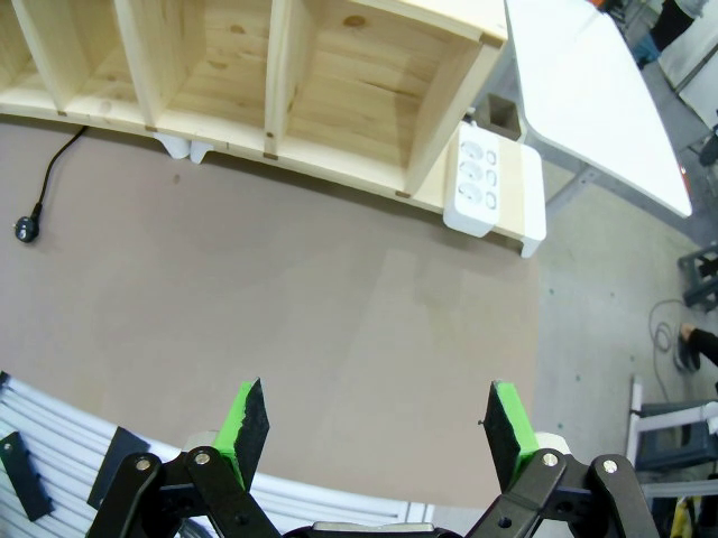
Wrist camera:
the surface at (180, 424) → the surface at (679, 318) length: 264.0 centimeters.
the surface at (683, 410) distance from lens: 128.3 centimeters.
viewer distance to the surface at (578, 362): 164.5 centimeters.
the surface at (272, 332) / the surface at (578, 362) distance: 161.8 centimeters.
measured depth of the surface at (548, 454): 8.7 centimeters.
